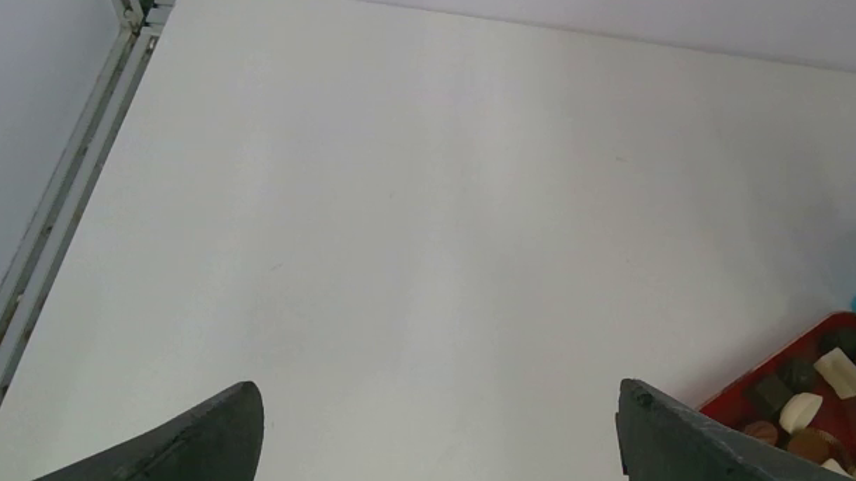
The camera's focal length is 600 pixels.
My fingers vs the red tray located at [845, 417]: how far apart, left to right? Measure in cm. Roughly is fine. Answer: right 31 cm
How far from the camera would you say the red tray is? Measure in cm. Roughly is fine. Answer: 46 cm
